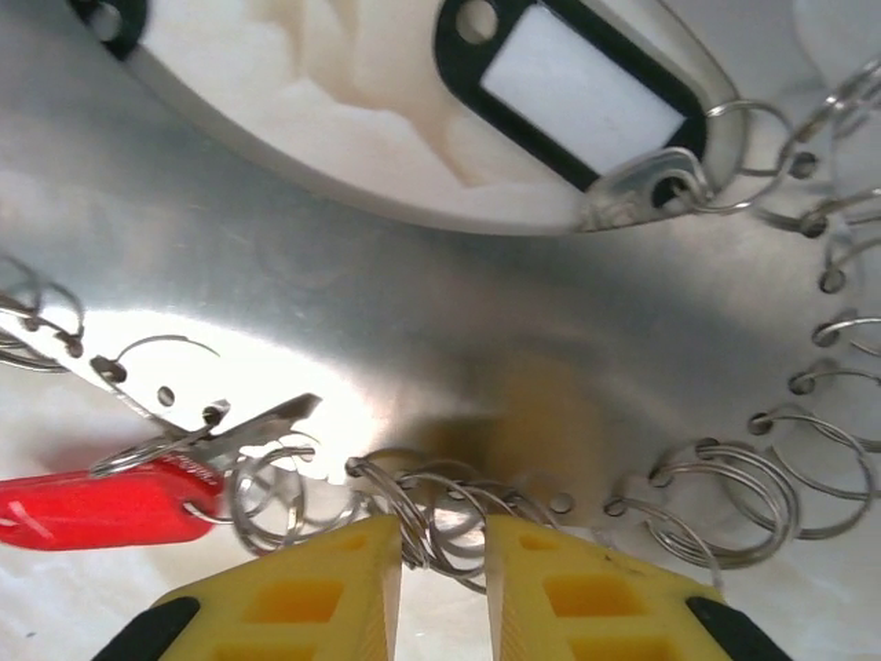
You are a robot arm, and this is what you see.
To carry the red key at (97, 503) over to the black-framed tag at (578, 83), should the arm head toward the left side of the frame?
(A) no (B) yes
A
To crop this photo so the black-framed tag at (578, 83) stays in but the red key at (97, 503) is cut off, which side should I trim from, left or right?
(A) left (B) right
A
